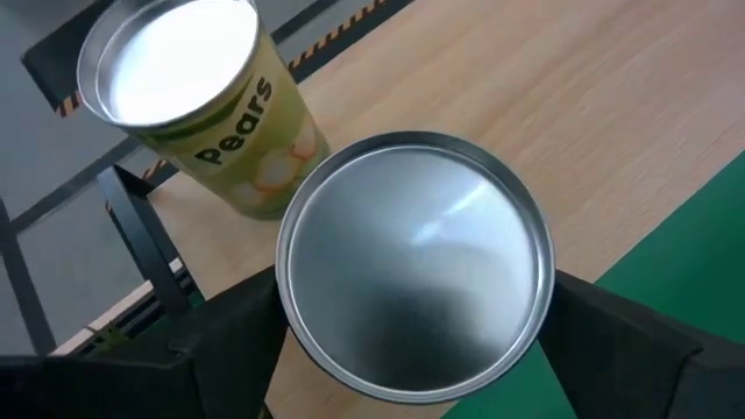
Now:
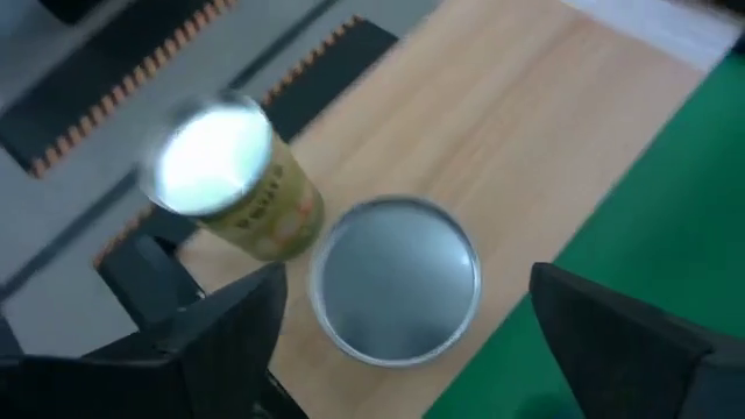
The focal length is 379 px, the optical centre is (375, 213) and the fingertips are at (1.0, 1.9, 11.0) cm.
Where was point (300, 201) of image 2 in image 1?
[295, 141]
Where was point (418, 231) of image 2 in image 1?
[448, 182]
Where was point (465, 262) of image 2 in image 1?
[514, 237]
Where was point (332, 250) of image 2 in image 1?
[321, 195]
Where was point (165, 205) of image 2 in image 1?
[108, 117]
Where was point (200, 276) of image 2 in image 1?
[170, 222]
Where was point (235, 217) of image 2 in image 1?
[199, 141]
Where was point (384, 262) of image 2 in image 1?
[391, 223]
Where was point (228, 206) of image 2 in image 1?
[186, 120]
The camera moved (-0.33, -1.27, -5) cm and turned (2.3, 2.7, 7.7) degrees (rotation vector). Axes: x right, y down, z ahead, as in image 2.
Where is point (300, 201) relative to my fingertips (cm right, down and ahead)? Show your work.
Same point in image 1: (295, 141)
Lens distortion: small
With the camera's turn undone = (295, 141) rotated by (-2.3, -2.7, -7.7) degrees = (269, 168)
Disparity in y = 168 - 201 = -33 px
Pixels from centre = 168 - 213 = -45 px
Depth = (focal length * move down - pixels from centre * move ahead) / disparity = (379 * (-1.27) - (-45) * (-5)) / (-33) = (-481.33 - 225) / (-33) = -706.33 / (-33) = 21.4 cm
Right of the camera = (x - centre x) * depth / focal length = (300 - 375) * 21.4 / 379 = -4.2 cm
Down from the camera = (y - centre y) * depth / focal length = (201 - 213) * 21.4 / 379 = -0.7 cm
Offset = (right, down, depth) - fingertips = (-4.2, -0.7, 21.4) - (1.0, 1.9, 11.0) = (-5.2, -2.6, 10.4) cm
Between the fingers? no
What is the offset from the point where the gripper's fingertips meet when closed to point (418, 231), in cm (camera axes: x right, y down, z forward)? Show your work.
Same point in image 1: (448, 182)
Lens distortion: small
With the camera's turn undone = (448, 182) rotated by (-2.3, -2.7, -7.7) degrees = (426, 189)
Disparity in y = 189 - 231 = -42 px
Pixels from centre = 189 - 213 = -24 px
Depth = (focal length * move down - pixels from centre * move ahead) / disparity = (379 * (-1.27) - (-24) * (-5)) / (-42) = (-481.33 - 120) / (-42) = -601.33 / (-42) = 14.3 cm
Right of the camera = (x - centre x) * depth / focal length = (418 - 375) * 14.3 / 379 = 1.6 cm
Down from the camera = (y - centre y) * depth / focal length = (231 - 213) * 14.3 / 379 = 0.7 cm
Offset = (right, down, depth) - fingertips = (1.6, 0.7, 14.3) - (1.0, 1.9, 11.0) = (0.6, -1.2, 3.3) cm
Between the fingers? no
